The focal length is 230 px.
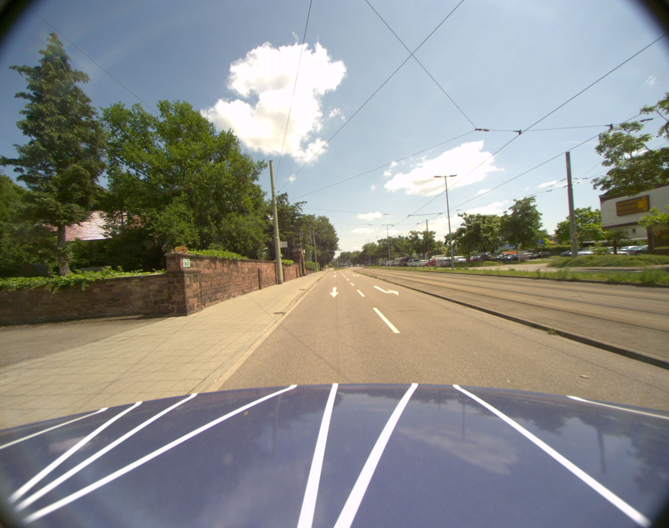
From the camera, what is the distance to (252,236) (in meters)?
25.8

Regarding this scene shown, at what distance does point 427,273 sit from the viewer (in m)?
25.0

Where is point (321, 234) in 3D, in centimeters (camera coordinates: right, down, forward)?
(-434, -944, 7007)

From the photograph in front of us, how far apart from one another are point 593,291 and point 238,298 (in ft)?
49.6

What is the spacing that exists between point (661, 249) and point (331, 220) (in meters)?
64.9

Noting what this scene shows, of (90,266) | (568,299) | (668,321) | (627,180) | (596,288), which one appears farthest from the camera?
(90,266)

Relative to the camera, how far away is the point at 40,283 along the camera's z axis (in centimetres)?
816

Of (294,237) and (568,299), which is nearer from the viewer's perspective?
(568,299)

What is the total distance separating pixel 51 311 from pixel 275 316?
7736mm

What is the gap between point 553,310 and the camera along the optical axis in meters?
6.56

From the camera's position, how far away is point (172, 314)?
7618 millimetres

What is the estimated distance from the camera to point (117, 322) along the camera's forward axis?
777cm

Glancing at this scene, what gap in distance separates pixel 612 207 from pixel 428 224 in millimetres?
32500

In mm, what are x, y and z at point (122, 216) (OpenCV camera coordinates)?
(-20747, -4830, 22824)

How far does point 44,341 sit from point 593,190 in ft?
94.4

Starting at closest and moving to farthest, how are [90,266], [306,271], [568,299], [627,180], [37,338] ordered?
1. [37,338]
2. [568,299]
3. [627,180]
4. [90,266]
5. [306,271]

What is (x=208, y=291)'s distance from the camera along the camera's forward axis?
940 cm

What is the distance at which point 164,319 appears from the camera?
7762mm

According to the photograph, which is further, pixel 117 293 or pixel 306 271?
pixel 306 271

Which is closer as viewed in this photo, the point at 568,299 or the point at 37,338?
the point at 37,338

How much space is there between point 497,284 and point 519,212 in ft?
100

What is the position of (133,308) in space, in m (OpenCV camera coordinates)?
(-6.93, 1.42, 8.03)

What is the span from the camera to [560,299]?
7822 millimetres
